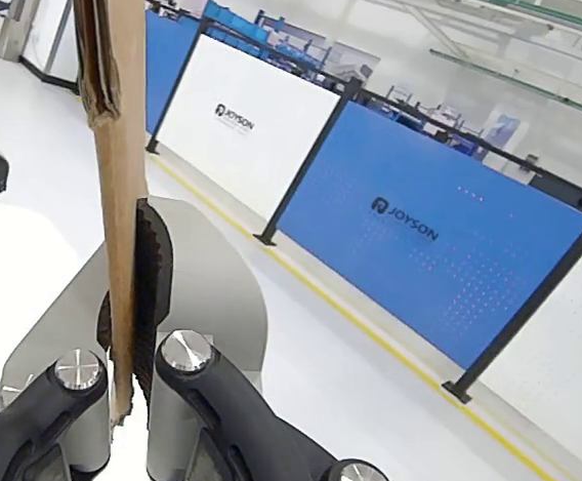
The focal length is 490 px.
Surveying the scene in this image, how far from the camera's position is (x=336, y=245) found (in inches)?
120.76

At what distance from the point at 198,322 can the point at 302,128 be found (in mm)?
3082

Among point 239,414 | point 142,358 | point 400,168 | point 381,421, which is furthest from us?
point 400,168

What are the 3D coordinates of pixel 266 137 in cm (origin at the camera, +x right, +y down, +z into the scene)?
(-19.0, -63.2, 319.4)

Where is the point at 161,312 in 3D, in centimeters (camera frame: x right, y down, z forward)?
(-2.8, 1.6, 10.2)

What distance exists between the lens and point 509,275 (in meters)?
2.743

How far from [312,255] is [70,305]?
3060 mm

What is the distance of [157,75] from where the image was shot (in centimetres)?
349.9

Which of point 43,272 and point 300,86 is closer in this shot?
point 43,272

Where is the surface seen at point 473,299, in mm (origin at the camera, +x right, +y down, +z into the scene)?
(871, 307, 2807)

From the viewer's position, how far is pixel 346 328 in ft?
9.021

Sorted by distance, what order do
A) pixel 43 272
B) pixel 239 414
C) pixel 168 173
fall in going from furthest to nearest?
pixel 168 173 > pixel 43 272 > pixel 239 414

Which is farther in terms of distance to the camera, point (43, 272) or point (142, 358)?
point (43, 272)

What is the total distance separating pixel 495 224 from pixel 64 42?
10.542 ft

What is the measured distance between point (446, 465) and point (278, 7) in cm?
464.8

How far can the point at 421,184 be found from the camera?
2881mm

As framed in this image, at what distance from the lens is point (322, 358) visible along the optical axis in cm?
232.2

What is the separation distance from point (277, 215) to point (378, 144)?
72.4 cm

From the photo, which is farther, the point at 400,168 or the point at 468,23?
the point at 468,23

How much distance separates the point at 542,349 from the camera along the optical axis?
2682 mm

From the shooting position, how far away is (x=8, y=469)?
0.063m

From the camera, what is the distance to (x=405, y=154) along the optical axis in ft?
9.536

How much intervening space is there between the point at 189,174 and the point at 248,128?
1.801ft
